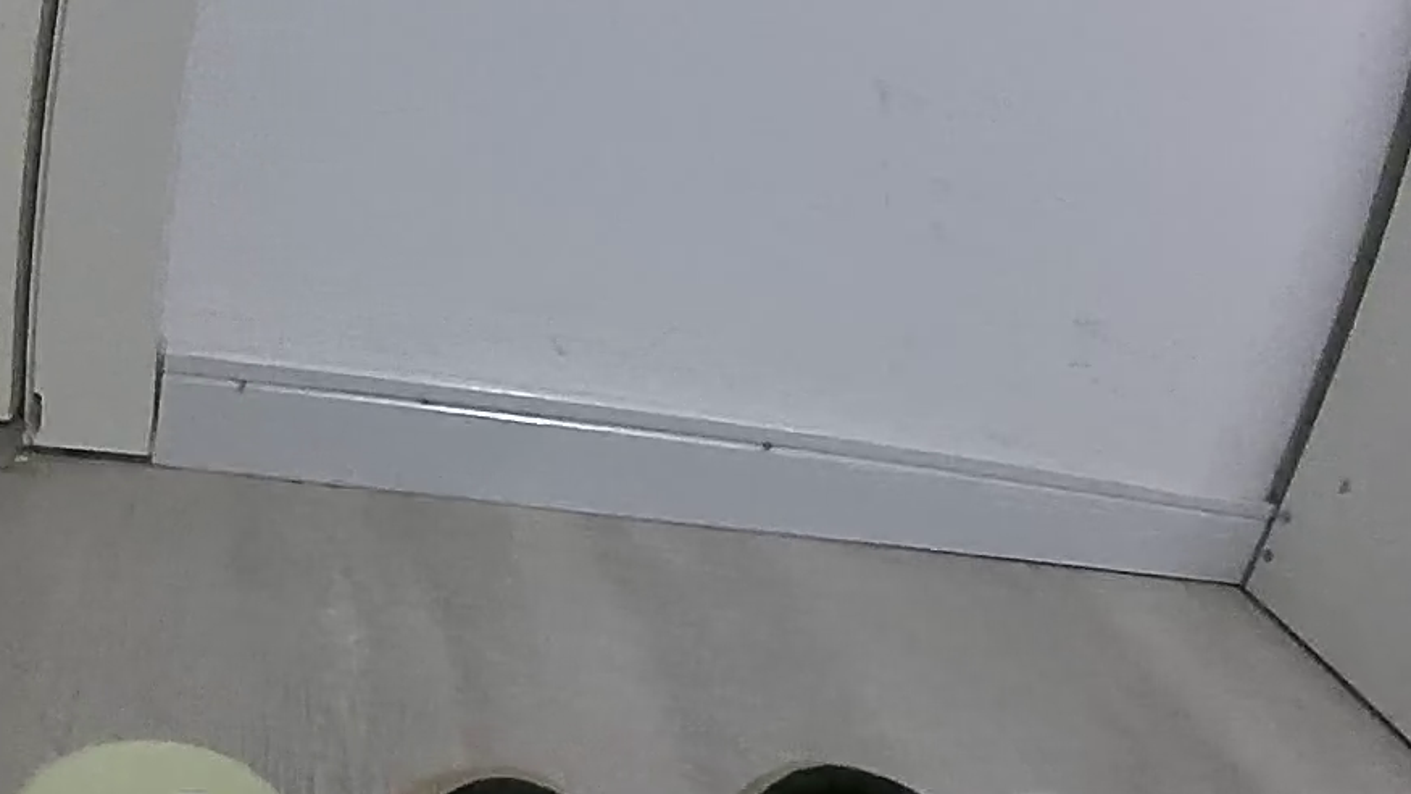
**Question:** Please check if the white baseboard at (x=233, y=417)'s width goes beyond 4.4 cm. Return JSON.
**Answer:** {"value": true}

